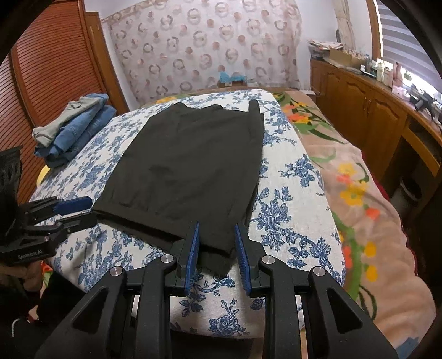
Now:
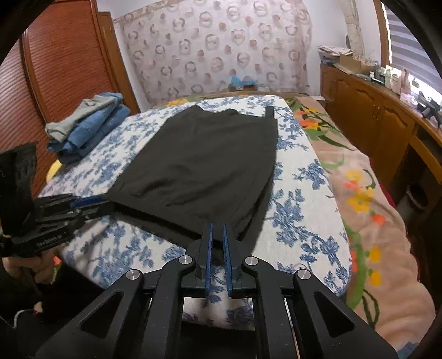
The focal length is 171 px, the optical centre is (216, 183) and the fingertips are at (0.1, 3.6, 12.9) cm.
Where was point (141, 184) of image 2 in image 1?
[124, 187]
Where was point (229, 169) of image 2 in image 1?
[214, 167]
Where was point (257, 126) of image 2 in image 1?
[242, 121]
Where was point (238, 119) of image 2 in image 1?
[223, 114]
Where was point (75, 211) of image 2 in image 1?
[56, 223]
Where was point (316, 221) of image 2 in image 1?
[305, 222]
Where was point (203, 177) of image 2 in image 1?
[187, 177]
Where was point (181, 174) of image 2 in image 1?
[164, 175]
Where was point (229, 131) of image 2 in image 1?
[213, 127]
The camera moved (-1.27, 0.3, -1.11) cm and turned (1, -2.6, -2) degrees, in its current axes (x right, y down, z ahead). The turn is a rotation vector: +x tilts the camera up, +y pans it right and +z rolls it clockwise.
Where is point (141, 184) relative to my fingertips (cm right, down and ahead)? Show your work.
Same point in image 1: (124, 187)
Lens distortion: too large to triangulate
Estimated depth ≈ 19.8 cm
Right of the camera ≈ -9.3 cm
Down from the camera ≈ 0.1 cm
From the fingertips = (right, down, depth) − fingertips = (-9.3, 0.1, 19.8) − (0.1, 3.6, 12.9) = (-9.4, -3.5, 6.9) cm
Would closing now pinch that exact spot? no
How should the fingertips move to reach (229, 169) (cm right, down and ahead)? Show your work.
Same point in image 1: (214, 167)
Lens distortion: too large to triangulate
Estimated depth ≈ 19.8 cm
Right of the camera = (x − centre x) × depth / focal length = (229 − 216) × 19.8 / 171 = 1.5 cm
Down from the camera = (y − centre y) × depth / focal length = (169 − 183) × 19.8 / 171 = -1.6 cm
From the fingertips = (right, down, depth) − fingertips = (1.5, -1.6, 19.8) − (0.1, 3.6, 12.9) = (1.4, -5.2, 6.9) cm
Would closing now pinch that exact spot? no
